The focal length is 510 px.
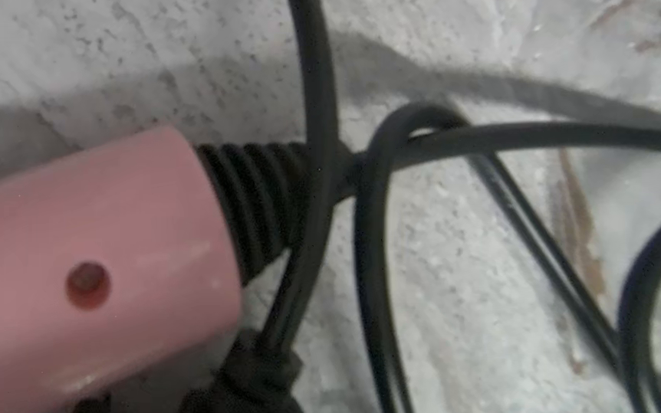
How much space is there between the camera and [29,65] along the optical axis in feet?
0.278

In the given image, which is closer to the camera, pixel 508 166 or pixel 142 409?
pixel 142 409

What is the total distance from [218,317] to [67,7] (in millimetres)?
61

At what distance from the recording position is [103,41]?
0.295ft

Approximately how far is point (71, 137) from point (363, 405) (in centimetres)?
7.8

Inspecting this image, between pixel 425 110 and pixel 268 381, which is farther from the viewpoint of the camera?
pixel 425 110

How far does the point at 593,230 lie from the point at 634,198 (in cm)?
1.3

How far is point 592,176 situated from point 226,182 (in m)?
0.087

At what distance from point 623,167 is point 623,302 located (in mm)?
30

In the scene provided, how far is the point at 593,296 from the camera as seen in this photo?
0.136 m

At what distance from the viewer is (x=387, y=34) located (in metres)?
0.113

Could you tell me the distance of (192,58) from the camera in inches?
3.82

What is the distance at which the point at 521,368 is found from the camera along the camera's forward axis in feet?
0.427

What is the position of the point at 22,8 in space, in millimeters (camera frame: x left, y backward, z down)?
(58, -83, -35)

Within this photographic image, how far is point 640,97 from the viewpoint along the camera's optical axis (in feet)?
0.454

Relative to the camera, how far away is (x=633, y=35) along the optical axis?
13.7 cm

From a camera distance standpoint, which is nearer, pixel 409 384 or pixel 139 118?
pixel 139 118

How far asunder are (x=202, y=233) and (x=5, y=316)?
0.030 meters

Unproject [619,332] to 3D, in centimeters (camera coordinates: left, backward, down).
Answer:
(-5.3, -12.5, 2.2)

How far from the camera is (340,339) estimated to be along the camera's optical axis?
0.371ft

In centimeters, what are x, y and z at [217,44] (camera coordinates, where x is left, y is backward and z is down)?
(2.3, -9.9, -3.1)
